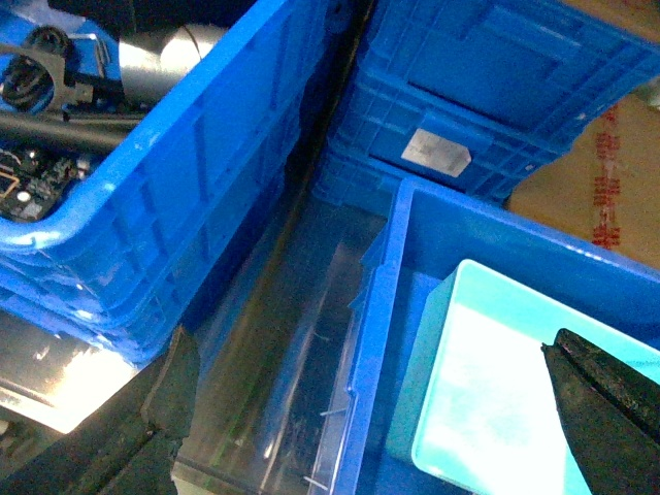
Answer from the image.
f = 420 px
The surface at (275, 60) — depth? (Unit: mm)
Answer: Close to 380 mm.
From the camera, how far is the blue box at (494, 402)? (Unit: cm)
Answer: I'd say 54.3 cm.
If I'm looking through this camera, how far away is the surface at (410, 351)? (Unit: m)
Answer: 0.550 m or so.
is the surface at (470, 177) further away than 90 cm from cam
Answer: no
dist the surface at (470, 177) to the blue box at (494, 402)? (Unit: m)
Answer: About 0.334 m.
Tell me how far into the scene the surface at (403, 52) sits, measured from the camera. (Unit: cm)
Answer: Close to 50.0 cm.
